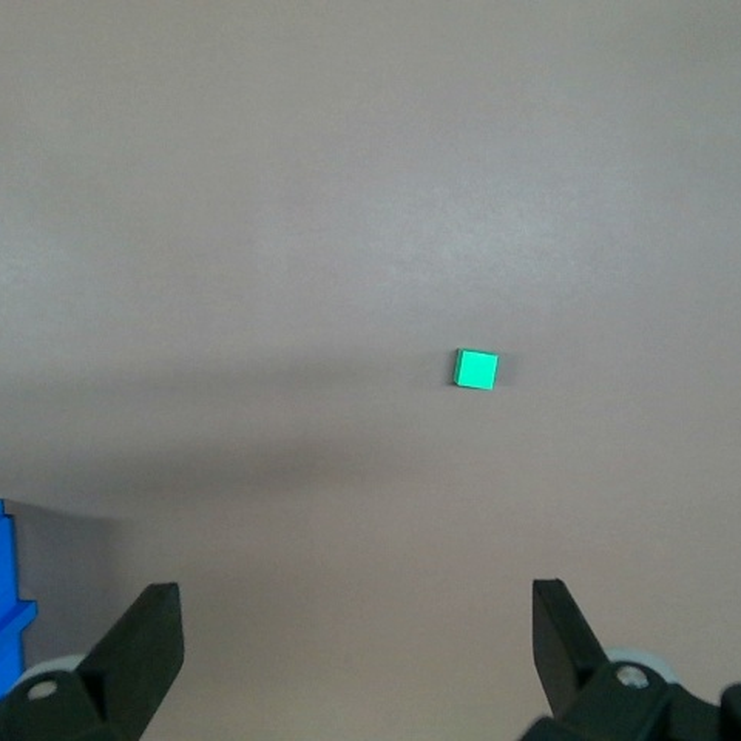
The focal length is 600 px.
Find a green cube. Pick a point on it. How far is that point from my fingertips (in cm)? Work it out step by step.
Where the fingertips would meet: at (358, 590), depth ≈ 16.4 cm
Green cube: at (476, 371), depth ≈ 59.8 cm
Forward = object depth - fingertip depth = 59.8 - 16.4 = 43.4 cm
Right of the fingertips ≈ 8.9 cm
Down from the fingertips ≈ -6.1 cm
Distance = √(forward² + right² + down²) = √(43.4² + 8.9² + (-6.1)²) = 44.7 cm
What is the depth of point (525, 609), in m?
0.67
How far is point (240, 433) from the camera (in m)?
0.64
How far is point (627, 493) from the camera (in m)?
0.65
